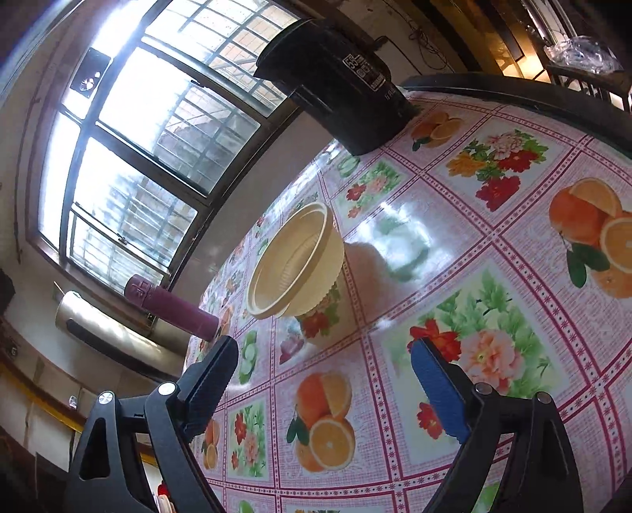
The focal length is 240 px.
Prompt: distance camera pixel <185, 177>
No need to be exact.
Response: roughly 125 centimeters

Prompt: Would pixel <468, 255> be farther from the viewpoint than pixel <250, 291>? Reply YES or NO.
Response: NO

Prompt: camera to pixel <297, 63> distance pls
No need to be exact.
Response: roughly 25 centimeters

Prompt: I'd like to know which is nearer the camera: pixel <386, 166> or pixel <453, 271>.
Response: pixel <453, 271>

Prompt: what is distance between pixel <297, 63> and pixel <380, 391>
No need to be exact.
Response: roughly 39 centimeters

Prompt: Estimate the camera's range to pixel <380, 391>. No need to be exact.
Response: roughly 15 centimeters

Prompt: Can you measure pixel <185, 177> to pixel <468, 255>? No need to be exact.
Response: roughly 156 centimeters

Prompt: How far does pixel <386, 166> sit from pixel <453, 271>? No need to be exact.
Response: roughly 20 centimeters

